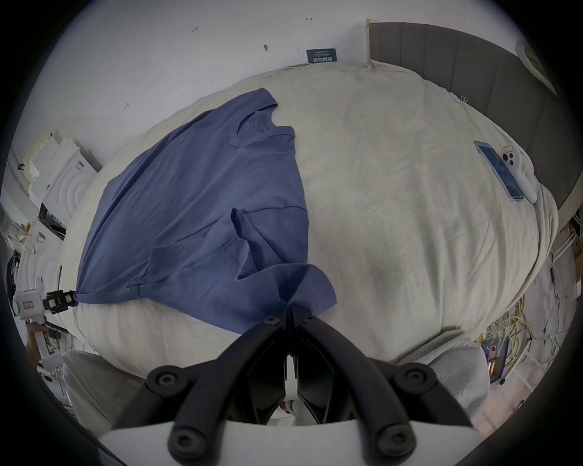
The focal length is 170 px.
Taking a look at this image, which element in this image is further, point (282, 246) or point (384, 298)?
point (282, 246)

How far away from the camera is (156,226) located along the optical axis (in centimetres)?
21.4

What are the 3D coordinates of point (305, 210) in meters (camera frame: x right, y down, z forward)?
(0.014, -0.024, 0.184)

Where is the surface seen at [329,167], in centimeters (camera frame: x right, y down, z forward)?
(4.8, -8.5, 20.8)

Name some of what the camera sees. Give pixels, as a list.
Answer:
- sleeve (302, 290)

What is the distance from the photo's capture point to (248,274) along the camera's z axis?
0.151 m

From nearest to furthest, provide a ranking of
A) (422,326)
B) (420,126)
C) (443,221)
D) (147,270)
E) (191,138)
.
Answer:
1. (422,326)
2. (443,221)
3. (147,270)
4. (420,126)
5. (191,138)

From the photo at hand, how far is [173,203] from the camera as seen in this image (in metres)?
0.233

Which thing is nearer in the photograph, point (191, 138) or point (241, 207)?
point (241, 207)

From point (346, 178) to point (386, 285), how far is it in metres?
0.128

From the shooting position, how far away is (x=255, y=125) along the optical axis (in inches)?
11.42

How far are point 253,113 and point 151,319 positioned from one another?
1.342 feet

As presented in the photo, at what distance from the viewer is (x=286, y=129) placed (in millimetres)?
259

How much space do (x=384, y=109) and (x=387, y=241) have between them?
29.9 cm

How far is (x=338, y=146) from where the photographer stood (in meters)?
0.224

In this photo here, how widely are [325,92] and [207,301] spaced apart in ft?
1.591

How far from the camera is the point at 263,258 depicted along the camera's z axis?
164 millimetres

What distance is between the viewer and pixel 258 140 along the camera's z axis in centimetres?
24.6
